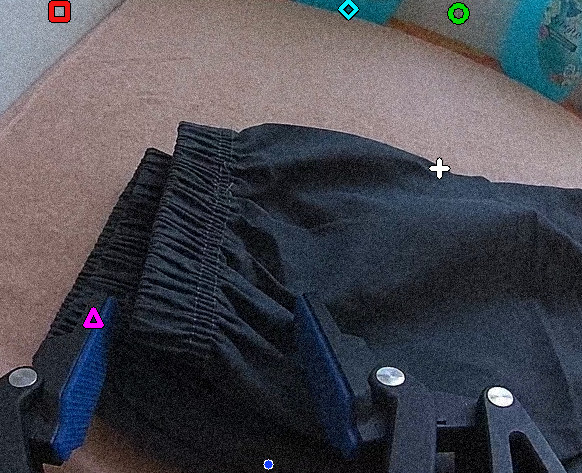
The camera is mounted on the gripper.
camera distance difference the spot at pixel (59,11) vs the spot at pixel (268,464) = 0.10 m.
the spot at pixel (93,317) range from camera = 0.09 m.
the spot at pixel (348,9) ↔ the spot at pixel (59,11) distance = 0.34 m.
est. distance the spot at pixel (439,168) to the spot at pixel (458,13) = 0.41 m.
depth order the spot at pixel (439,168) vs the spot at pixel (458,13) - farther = The spot at pixel (458,13).
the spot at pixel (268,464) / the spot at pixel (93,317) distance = 0.07 m.
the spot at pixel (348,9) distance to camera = 0.42 m.
